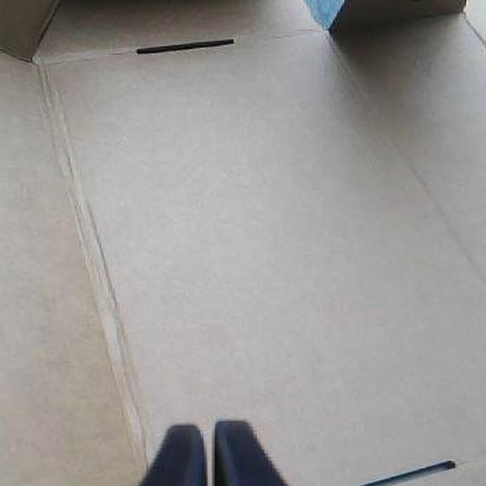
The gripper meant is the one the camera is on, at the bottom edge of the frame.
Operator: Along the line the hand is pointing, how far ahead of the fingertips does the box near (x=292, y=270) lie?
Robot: 8.0 in
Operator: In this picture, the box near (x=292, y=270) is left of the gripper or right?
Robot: right
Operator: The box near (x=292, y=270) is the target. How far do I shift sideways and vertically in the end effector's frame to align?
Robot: right 1.7 in, then down 1.3 in
